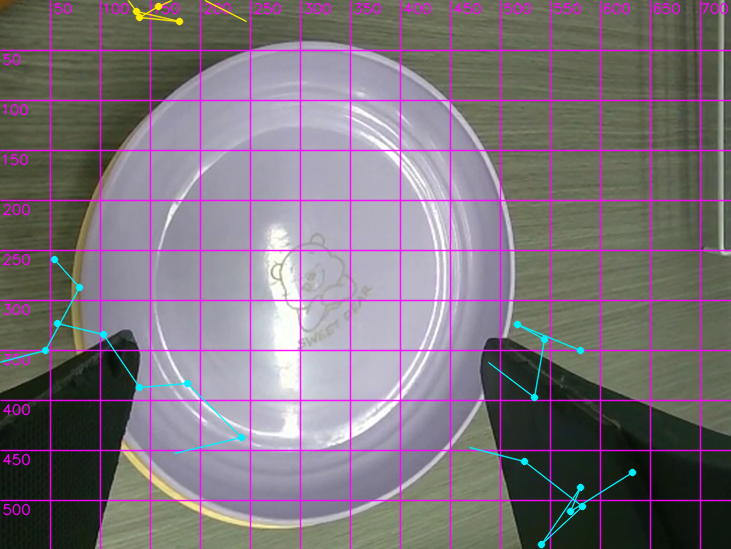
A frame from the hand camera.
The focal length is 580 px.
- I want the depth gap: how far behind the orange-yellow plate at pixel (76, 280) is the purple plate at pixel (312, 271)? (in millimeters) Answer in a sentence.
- It's 65 millimetres farther away.
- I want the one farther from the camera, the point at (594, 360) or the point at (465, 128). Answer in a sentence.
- The point at (594, 360), it's more distant.
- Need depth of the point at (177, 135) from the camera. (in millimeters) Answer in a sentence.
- Its depth is about 208 millimetres.
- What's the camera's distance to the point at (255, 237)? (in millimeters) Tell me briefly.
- Close to 241 millimetres.
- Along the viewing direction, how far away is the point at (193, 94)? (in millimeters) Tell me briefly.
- Around 201 millimetres.
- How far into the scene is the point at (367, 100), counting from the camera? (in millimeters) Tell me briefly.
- Depth: 253 millimetres.
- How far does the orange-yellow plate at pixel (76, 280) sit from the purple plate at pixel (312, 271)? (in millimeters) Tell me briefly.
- ~99 millimetres
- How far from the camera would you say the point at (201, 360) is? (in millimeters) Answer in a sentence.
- I'd say 227 millimetres.
